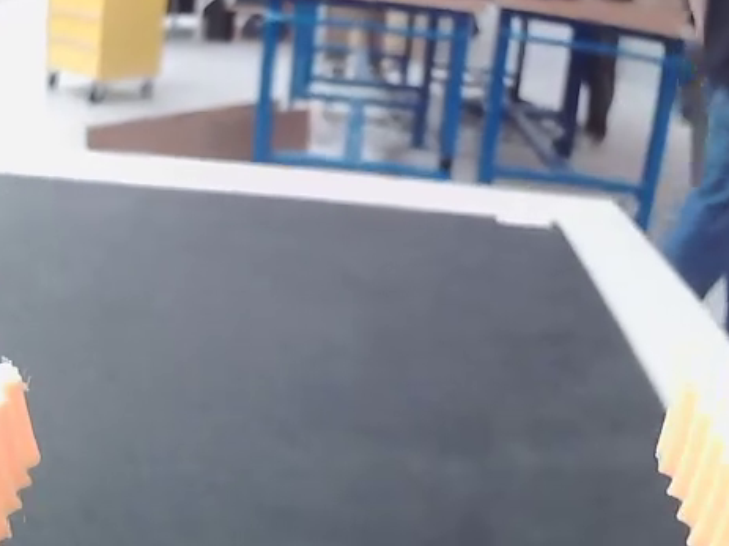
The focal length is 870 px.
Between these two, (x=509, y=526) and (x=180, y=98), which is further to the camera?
(x=180, y=98)

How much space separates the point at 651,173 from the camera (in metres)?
3.293

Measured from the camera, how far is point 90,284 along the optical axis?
0.712m

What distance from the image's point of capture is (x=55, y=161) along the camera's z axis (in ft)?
3.446

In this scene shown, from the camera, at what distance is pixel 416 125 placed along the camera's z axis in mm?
4395

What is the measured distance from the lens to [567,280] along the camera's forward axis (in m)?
0.843

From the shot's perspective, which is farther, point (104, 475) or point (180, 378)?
point (180, 378)

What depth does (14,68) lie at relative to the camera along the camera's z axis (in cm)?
531.3

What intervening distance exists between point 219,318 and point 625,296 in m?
0.402

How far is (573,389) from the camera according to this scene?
2.069 feet

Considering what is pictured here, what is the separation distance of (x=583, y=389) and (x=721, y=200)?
1708 mm

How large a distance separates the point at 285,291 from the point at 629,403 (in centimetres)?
30.7

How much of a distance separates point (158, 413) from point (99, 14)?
14.683ft

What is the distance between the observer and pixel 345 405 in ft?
1.895

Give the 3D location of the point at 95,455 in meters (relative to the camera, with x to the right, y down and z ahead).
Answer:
(-0.158, 0.108, 0.481)

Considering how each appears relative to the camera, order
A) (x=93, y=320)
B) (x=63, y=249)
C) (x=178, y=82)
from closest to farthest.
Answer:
1. (x=93, y=320)
2. (x=63, y=249)
3. (x=178, y=82)

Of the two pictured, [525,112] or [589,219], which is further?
[525,112]

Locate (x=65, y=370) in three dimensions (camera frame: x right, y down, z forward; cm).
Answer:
(-20.6, 6.8, 56.8)

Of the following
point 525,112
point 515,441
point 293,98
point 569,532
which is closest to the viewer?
point 569,532

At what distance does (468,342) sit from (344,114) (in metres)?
3.997

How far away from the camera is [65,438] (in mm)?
493

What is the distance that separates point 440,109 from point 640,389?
4146 millimetres

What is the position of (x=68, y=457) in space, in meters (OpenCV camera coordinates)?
(-0.173, 0.109, 0.474)
